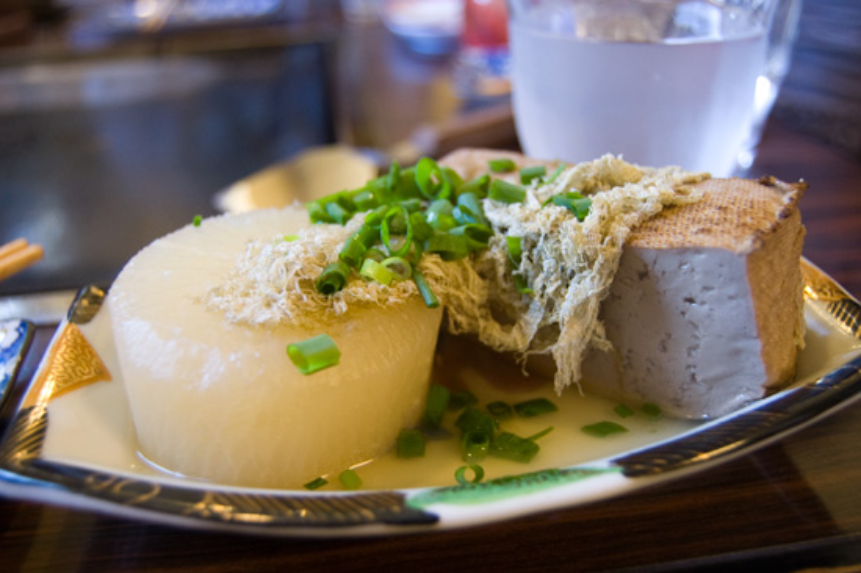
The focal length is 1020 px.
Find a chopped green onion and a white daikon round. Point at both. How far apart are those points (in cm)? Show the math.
Chopped green onion: pixel (313, 354), depth ≈ 19.4 cm
White daikon round: pixel (252, 371), depth ≈ 19.6 cm
Difference across the image ≈ 1.2 cm
Depth difference = 19.6 − 19.4 = 0.2 cm
Total distance = √(difference across the image² + depth difference²) = √(1.2² + 0.2²) = 1.2 cm
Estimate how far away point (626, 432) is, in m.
0.219
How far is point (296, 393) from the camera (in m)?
0.196
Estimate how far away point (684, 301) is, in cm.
21.1
